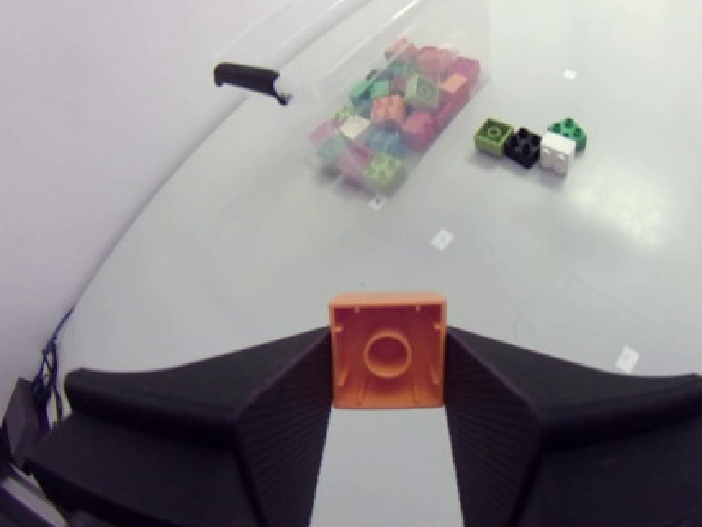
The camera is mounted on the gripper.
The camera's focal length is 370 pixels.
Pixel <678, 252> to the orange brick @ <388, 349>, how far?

31.5 cm

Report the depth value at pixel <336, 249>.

37.8 cm

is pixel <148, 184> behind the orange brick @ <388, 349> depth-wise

yes

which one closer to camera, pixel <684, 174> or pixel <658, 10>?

pixel <684, 174>

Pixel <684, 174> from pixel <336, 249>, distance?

37.8 cm

